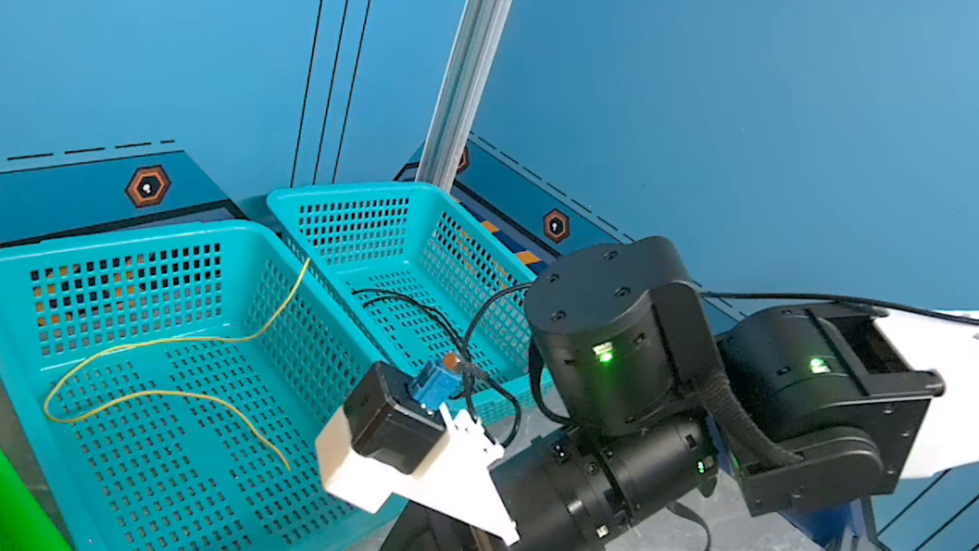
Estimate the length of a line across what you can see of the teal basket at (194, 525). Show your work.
Actual span ≈ 25.8 cm
Edges: (41, 467), (357, 327)
Span in the image = √((357 − 41)² + (467 − 327)²) = 346 px
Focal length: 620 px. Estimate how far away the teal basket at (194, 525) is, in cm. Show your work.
Depth = focal length × actual span / span in the image = 620 × 25.8 / 346 = 46.2 cm
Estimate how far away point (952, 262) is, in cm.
63.4
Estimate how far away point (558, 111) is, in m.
0.849
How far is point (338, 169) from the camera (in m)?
0.841
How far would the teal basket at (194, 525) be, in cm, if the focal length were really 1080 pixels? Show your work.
Depth = focal length × actual span / span in the image = 1080 × 25.8 / 346 = 80.5 cm
